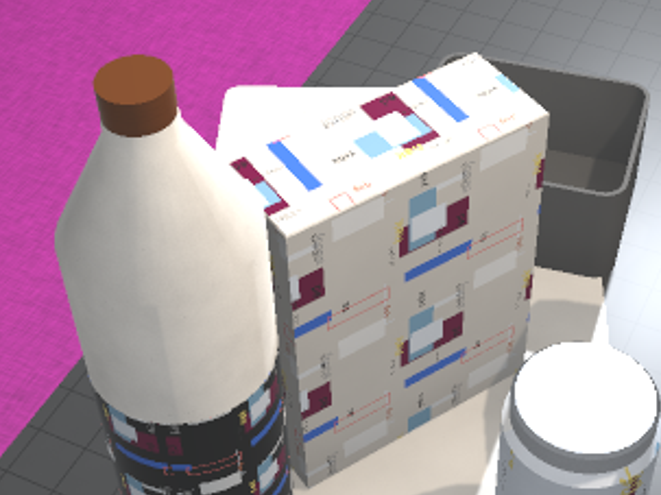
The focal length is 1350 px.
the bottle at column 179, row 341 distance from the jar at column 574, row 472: 19.2 cm
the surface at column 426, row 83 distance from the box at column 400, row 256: 8.9 cm
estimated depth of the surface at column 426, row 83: 67.8 cm
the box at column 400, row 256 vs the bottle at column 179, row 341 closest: the bottle
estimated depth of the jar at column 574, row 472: 60.8 cm
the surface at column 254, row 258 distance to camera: 55.2 cm
